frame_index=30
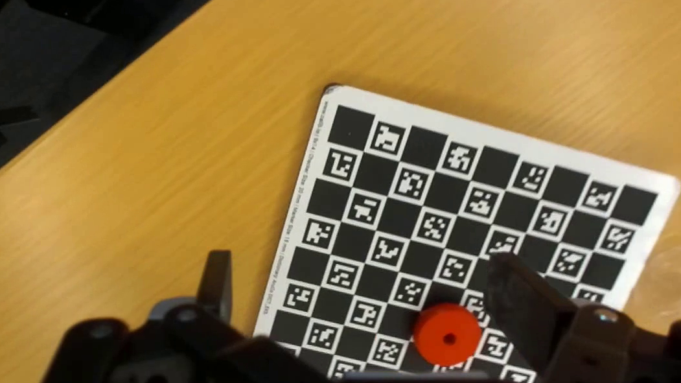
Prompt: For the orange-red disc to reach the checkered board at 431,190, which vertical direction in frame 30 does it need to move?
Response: up

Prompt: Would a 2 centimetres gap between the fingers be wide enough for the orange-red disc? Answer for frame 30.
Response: no

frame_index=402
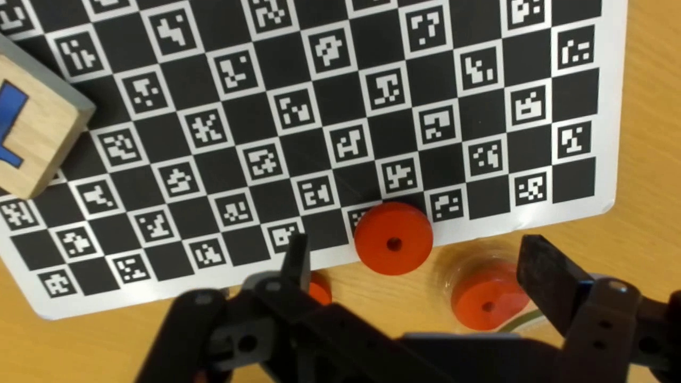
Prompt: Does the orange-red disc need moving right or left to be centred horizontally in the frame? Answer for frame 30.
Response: left

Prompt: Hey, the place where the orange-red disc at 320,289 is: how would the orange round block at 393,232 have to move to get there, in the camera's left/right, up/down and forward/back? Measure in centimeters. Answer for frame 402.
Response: left by 4 / down by 4 / forward by 4

